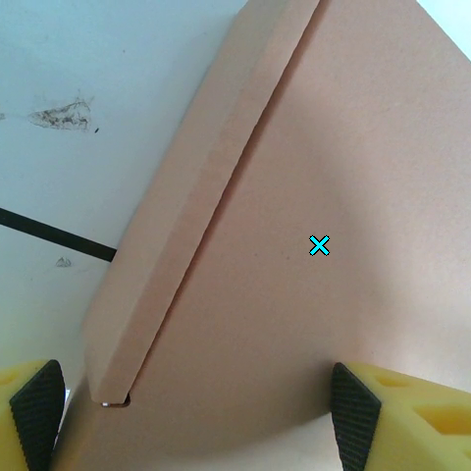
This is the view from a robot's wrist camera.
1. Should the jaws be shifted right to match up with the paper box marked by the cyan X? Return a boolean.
true
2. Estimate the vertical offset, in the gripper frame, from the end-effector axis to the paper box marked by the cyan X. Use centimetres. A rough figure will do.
up by 3 cm
